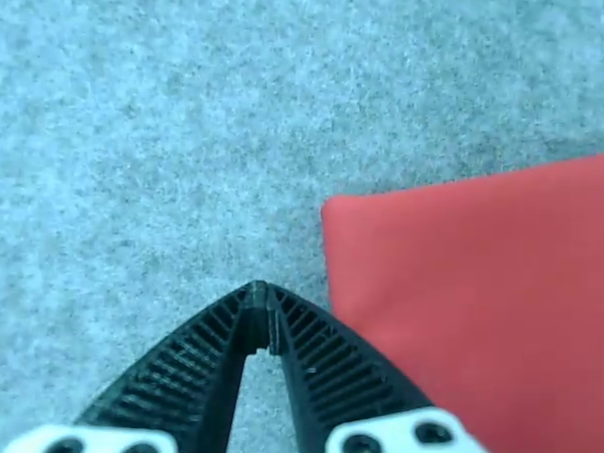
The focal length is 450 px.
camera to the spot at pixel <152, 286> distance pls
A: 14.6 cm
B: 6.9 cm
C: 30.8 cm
A
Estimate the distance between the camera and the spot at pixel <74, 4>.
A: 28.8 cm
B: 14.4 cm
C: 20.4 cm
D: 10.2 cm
B
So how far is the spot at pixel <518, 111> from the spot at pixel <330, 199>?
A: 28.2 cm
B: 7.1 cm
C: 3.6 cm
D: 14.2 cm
B
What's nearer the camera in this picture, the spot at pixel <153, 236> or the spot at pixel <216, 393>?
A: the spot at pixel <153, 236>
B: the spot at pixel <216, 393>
B
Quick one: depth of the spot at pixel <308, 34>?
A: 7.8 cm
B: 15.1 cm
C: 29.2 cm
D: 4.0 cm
B
